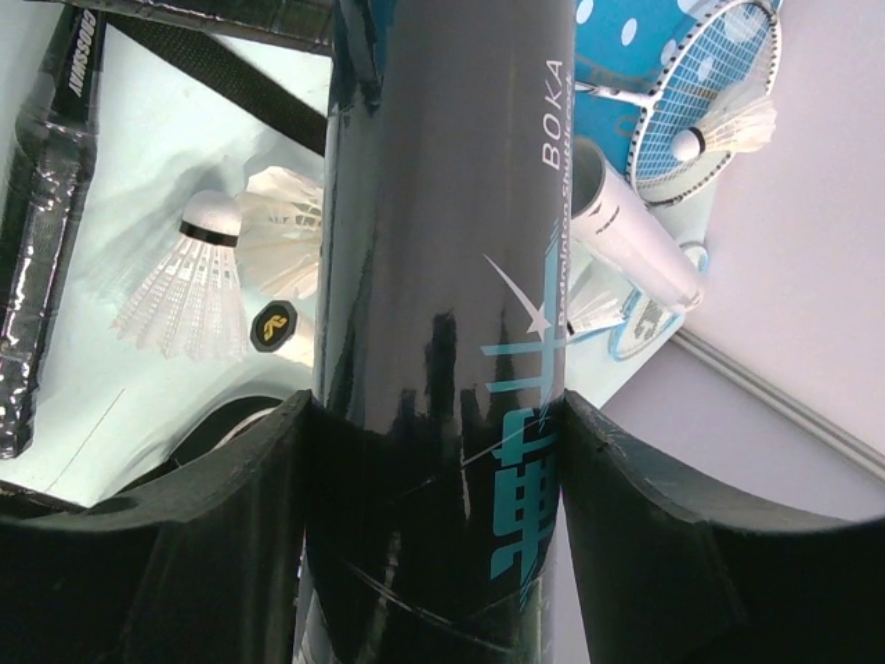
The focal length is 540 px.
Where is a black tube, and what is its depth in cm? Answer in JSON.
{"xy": [440, 346], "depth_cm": 11.1}
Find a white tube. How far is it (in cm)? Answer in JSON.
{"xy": [613, 222], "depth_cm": 41.4}
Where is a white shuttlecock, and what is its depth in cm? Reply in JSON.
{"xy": [739, 121], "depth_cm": 47.8}
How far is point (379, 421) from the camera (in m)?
0.11
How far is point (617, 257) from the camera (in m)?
0.48
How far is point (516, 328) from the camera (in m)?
0.12
